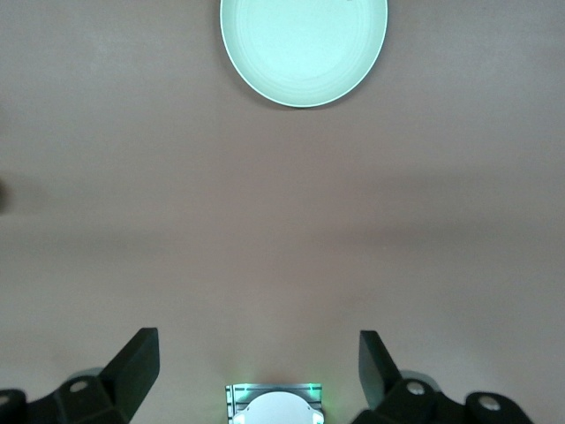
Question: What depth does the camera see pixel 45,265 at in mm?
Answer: 594 mm

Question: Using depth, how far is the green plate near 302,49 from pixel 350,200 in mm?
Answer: 240 mm

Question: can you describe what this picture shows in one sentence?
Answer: a pale mint-green plate sits on a plain greyish surface, with two black gripper fingers and a white rounded part lit by green light at the bottom edge.

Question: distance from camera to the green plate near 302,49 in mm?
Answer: 483 mm

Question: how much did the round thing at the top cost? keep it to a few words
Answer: can't tell from a photo

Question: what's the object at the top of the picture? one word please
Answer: plate

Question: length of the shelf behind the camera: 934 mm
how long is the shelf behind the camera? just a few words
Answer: 934 mm

